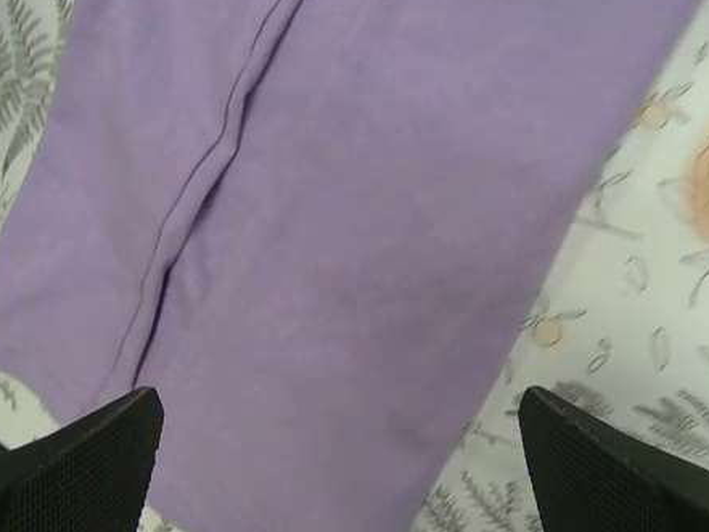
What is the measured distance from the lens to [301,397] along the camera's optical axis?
0.25m

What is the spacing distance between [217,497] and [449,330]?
125mm

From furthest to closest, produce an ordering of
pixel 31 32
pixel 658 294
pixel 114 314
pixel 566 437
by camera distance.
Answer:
pixel 31 32
pixel 114 314
pixel 658 294
pixel 566 437

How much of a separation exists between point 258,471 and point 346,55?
6.67 inches

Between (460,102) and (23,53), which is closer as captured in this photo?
(460,102)

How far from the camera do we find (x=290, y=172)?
10.07 inches

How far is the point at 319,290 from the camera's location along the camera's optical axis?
0.25 meters

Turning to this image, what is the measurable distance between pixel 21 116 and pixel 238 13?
135 millimetres

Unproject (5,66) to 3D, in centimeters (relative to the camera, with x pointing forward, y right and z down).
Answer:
(32.8, -17.9, -10.2)

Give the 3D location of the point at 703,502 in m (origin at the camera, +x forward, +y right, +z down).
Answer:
(0.079, 0.045, 0.030)

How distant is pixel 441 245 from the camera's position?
22.9 centimetres

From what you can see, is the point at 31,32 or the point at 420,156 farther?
the point at 31,32

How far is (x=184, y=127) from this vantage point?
0.913 ft

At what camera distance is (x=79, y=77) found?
0.994 feet

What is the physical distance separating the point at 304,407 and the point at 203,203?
3.84 inches

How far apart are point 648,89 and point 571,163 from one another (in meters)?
0.03

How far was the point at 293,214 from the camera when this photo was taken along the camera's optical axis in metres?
0.25

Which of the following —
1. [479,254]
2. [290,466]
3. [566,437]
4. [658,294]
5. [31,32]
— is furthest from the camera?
[31,32]

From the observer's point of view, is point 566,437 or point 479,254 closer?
point 566,437

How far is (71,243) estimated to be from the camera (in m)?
0.30

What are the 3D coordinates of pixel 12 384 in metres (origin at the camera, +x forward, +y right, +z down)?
(0.318, -0.177, 0.061)

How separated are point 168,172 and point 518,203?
0.15 m

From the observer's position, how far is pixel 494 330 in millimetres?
219
